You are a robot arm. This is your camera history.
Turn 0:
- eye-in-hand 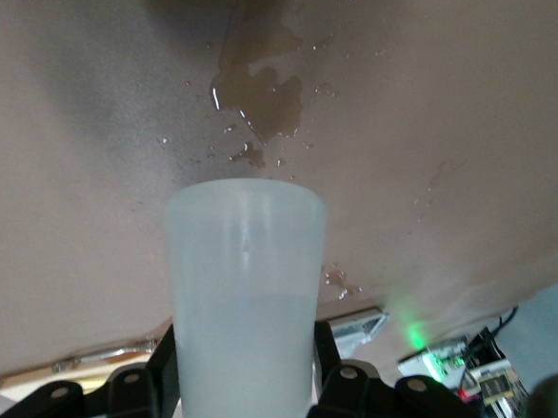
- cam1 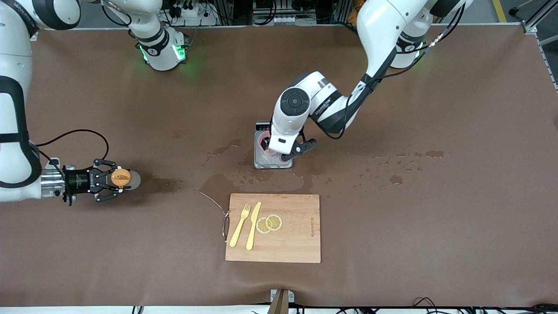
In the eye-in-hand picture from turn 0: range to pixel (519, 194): 43 cm
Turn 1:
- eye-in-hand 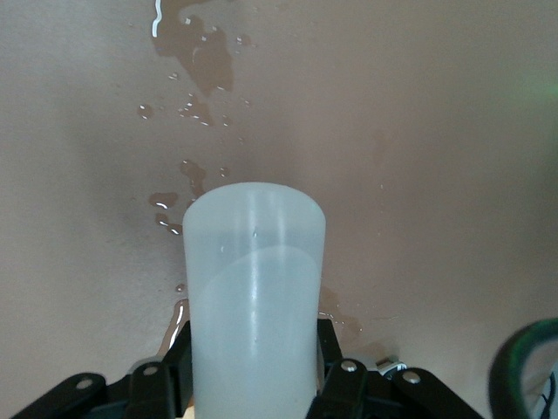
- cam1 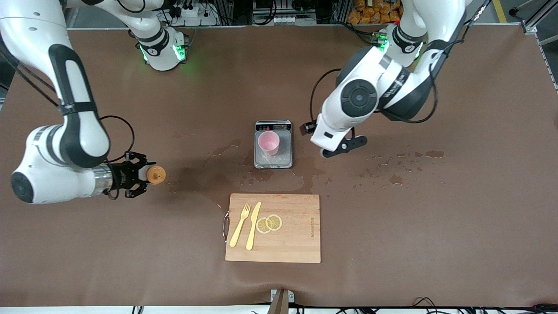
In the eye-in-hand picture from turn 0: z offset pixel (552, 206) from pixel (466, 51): 26 cm
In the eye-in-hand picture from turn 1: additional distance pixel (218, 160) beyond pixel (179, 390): 17 cm
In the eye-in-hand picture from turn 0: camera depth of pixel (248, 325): 12 cm
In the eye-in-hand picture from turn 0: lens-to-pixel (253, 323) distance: 12 cm
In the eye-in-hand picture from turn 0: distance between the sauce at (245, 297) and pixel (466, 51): 22 cm
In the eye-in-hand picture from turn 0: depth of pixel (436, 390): 10 cm
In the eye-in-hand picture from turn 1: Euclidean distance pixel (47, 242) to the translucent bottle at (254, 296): 23 cm
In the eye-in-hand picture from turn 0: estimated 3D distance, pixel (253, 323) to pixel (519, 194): 43 cm
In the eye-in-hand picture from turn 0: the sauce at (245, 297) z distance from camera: 12 cm
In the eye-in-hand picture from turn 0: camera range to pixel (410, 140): 29 cm
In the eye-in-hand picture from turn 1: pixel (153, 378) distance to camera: 11 cm
